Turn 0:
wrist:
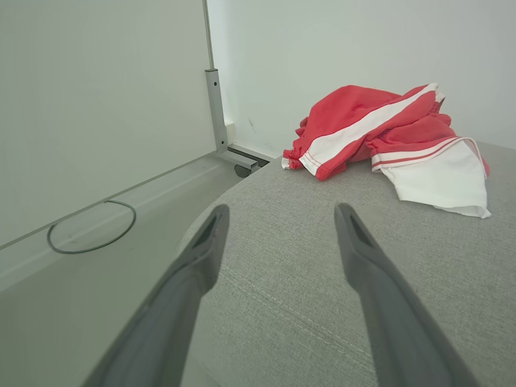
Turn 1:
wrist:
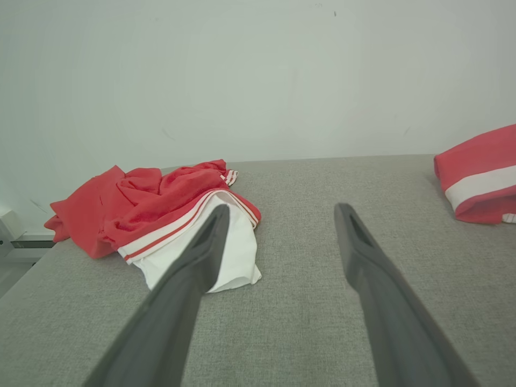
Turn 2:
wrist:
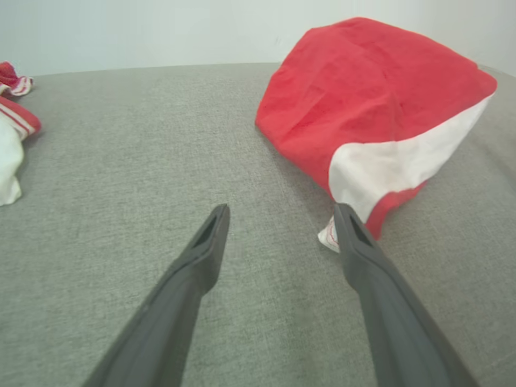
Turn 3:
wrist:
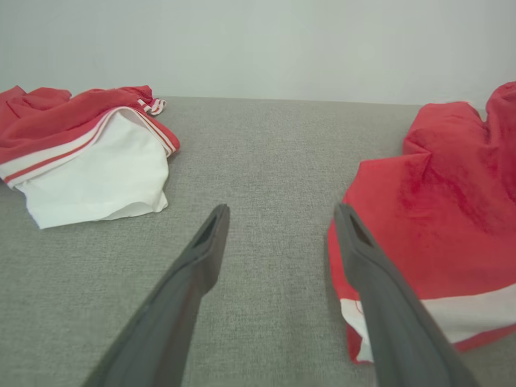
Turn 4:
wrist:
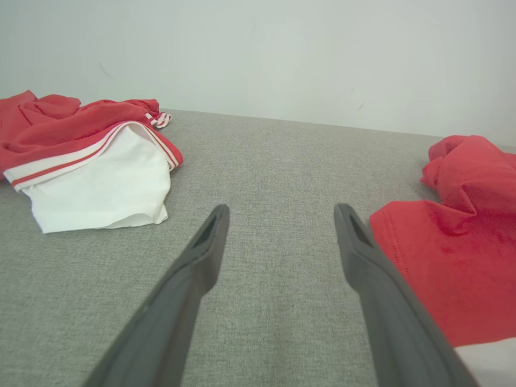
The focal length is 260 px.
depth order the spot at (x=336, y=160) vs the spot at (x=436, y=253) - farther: the spot at (x=336, y=160)
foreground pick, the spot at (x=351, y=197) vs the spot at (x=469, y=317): the spot at (x=469, y=317)
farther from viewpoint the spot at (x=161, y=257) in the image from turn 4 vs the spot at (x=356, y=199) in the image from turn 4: the spot at (x=356, y=199) in the image from turn 4
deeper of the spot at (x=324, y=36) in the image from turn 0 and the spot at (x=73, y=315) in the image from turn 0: the spot at (x=324, y=36) in the image from turn 0
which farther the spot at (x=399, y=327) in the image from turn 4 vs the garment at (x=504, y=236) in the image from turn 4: the garment at (x=504, y=236) in the image from turn 4
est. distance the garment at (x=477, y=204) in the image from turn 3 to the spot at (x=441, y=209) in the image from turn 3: 1.1 in
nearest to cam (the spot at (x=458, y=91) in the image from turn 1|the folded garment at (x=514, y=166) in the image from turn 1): the folded garment at (x=514, y=166) in the image from turn 1
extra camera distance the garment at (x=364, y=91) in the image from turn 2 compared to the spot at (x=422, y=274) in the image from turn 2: 1.7 in
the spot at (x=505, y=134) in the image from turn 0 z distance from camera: 21.3 in
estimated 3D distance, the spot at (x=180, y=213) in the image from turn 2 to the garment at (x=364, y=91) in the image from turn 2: 6.3 in
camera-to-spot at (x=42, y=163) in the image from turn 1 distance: 29.2 in
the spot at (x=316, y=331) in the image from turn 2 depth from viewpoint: 5.1 in
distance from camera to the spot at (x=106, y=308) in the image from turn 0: 21.8 in
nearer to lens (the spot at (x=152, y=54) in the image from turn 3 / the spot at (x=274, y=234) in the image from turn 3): the spot at (x=274, y=234) in the image from turn 3
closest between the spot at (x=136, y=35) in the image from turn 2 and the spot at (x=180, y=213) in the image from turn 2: the spot at (x=180, y=213) in the image from turn 2
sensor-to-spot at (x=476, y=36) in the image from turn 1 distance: 19.8 in
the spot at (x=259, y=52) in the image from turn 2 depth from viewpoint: 23.5 in
